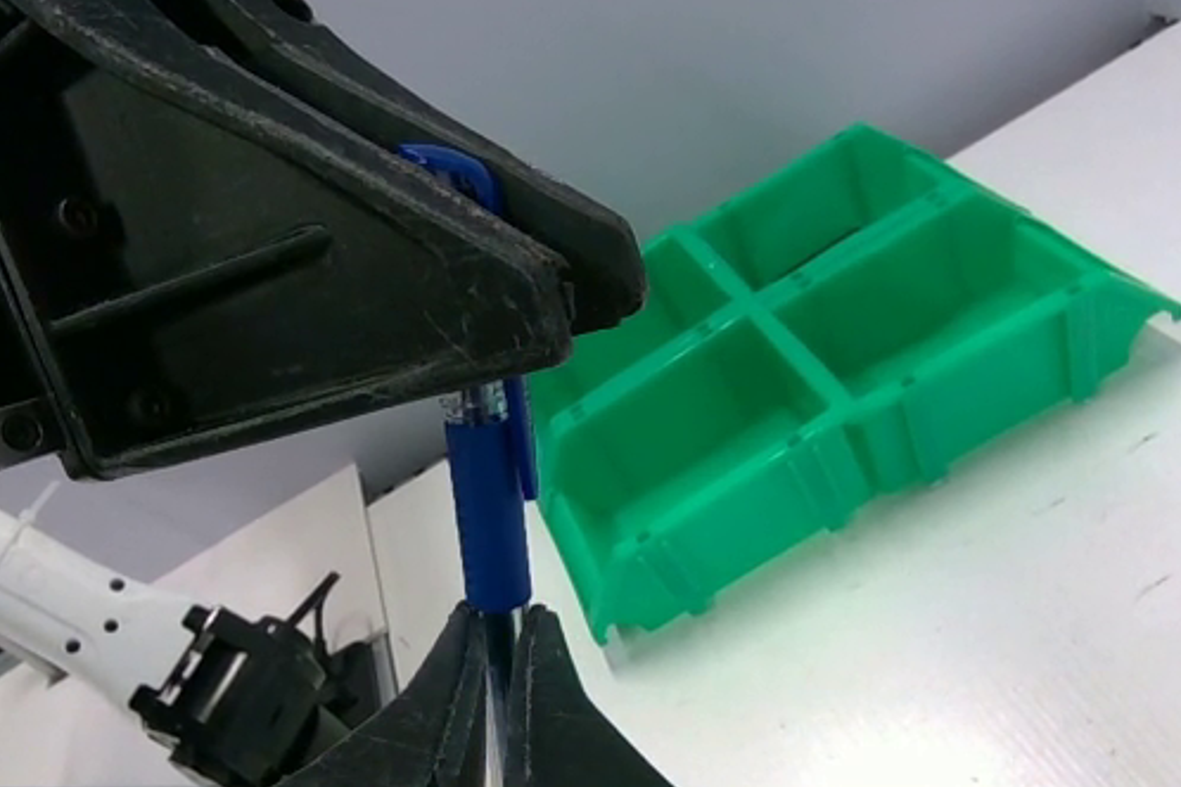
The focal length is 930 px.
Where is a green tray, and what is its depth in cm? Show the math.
Location: (866, 316)
Endpoints: (541, 500), (1039, 223)
Span in the image = √((1039 - 541)² + (500 - 223)²) = 570 px
Physical span ≈ 33.1 cm
Distance = focal length · physical span / span in the image = 930 · 33.1 / 570 = 54.0 cm
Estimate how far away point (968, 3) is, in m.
0.660
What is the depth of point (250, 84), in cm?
12.2
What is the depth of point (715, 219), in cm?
62.8
